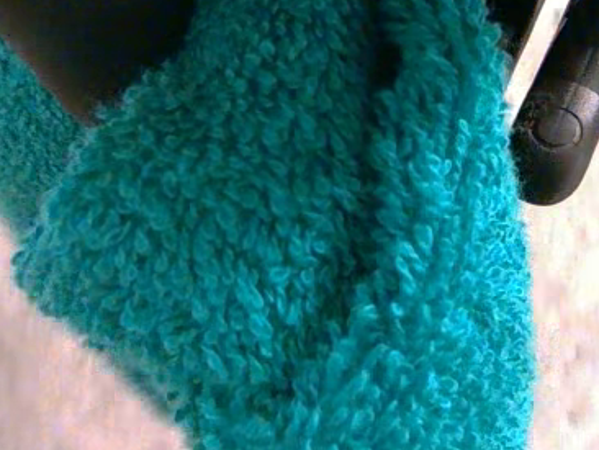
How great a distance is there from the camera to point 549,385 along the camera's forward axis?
0.481m

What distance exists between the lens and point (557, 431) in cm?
48.1

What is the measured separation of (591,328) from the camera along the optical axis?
491 millimetres

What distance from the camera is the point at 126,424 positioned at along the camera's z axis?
1.371 feet

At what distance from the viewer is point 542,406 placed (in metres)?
0.479

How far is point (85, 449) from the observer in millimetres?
413

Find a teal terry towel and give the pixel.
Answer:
(319,256)

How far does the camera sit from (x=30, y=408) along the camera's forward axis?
407 millimetres
